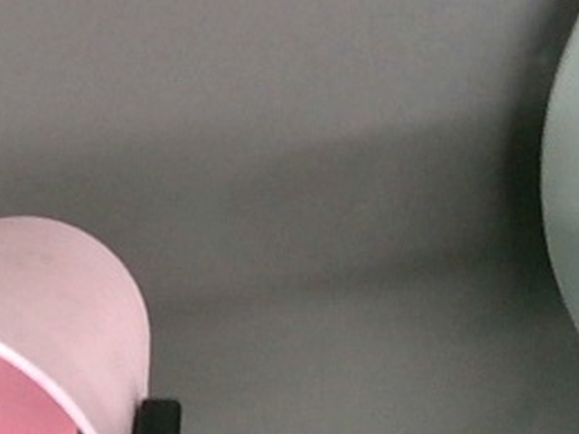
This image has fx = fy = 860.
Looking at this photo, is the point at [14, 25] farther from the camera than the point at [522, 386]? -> Nope.
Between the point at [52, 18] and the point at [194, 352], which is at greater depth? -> point at [194, 352]
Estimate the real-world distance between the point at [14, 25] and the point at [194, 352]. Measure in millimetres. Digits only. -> 142
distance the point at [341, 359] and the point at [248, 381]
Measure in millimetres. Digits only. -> 38
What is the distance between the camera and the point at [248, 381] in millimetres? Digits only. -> 345
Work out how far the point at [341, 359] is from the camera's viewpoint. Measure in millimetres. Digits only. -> 345
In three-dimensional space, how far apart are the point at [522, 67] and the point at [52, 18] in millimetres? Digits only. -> 163
